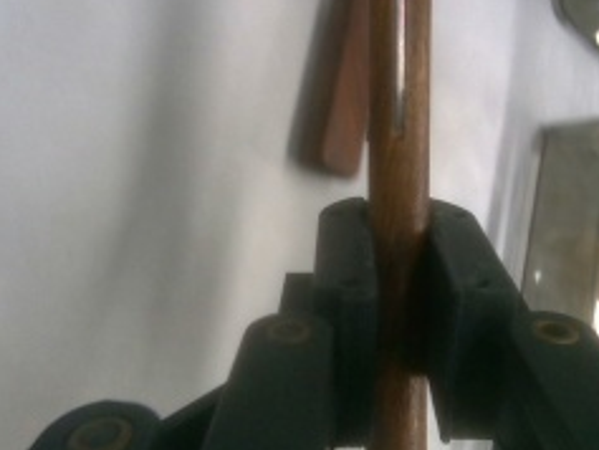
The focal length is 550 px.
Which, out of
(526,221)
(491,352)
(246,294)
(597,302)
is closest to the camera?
(491,352)

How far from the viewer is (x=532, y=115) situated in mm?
214

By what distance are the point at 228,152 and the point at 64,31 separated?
0.042 metres

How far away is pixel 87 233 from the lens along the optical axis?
0.115 metres

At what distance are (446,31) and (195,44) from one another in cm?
9.4

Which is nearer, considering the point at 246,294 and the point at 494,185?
the point at 246,294

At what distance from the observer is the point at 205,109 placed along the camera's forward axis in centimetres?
12.9

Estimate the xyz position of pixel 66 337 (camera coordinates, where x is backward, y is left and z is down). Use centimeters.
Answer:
(-11.3, 4.6, 2.2)

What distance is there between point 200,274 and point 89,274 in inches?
0.97

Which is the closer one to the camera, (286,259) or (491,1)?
(286,259)

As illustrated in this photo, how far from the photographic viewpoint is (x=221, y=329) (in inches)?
5.26

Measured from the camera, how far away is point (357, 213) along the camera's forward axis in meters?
0.098

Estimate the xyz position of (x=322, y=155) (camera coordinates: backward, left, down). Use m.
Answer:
(-0.138, -0.006, -0.018)

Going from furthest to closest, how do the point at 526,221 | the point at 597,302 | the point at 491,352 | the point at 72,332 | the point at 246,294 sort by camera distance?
the point at 526,221, the point at 597,302, the point at 246,294, the point at 72,332, the point at 491,352

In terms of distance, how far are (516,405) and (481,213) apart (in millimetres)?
136

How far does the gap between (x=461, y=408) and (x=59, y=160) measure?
8.7 cm

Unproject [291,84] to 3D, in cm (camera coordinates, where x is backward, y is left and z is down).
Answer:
(-14.3, 0.2, -3.7)

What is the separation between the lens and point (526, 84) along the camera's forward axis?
0.696 feet

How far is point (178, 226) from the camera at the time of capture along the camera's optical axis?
0.126m

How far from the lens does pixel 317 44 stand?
0.483ft

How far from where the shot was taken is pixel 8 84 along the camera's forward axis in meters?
0.105

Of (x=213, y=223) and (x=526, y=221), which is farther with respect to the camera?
(x=526, y=221)
